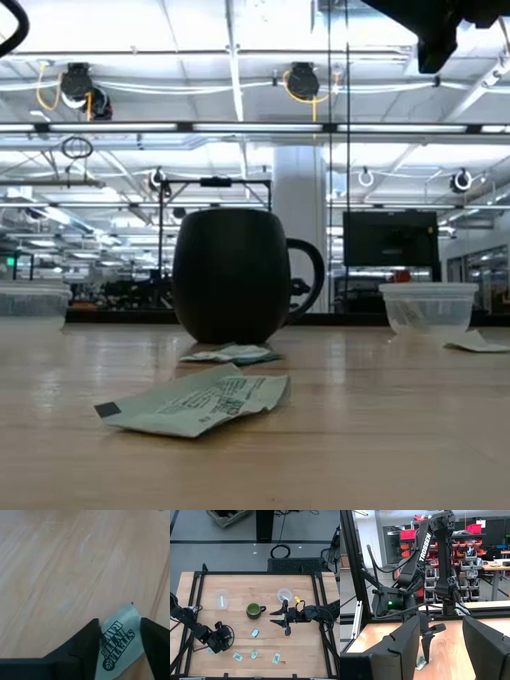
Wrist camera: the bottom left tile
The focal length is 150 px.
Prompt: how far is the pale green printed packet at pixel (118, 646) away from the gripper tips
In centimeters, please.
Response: ~2.3 cm.

